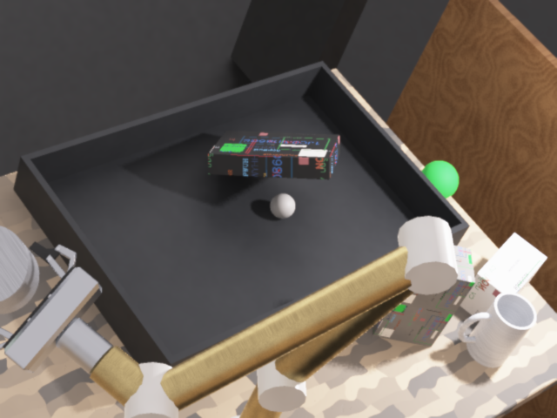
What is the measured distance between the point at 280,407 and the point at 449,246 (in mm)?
332

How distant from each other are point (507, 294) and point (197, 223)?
49.0 centimetres

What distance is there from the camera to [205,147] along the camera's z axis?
2063 mm

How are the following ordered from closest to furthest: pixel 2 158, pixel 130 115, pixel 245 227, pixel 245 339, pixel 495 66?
pixel 245 339
pixel 245 227
pixel 495 66
pixel 2 158
pixel 130 115

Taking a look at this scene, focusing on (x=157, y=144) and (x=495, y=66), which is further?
(x=495, y=66)

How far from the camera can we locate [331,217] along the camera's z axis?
2.046 metres

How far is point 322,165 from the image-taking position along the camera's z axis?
1.910 metres

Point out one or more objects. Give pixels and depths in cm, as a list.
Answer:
- box [503, 274]: 196.6 cm
- mug [499, 329]: 188.2 cm

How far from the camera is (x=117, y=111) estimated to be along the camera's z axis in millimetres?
3392

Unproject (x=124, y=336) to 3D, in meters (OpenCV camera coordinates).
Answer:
(-0.215, 0.179, 1.755)

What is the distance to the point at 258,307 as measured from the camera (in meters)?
1.879

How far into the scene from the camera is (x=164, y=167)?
200.6 centimetres

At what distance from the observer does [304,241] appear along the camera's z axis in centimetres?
199.3

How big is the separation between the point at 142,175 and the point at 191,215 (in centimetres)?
10.5

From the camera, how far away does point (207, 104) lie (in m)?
2.031

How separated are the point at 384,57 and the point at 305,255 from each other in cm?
201.2

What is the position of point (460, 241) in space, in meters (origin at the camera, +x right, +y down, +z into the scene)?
(0.306, 0.055, 2.104)

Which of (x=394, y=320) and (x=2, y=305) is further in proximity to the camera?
(x=394, y=320)
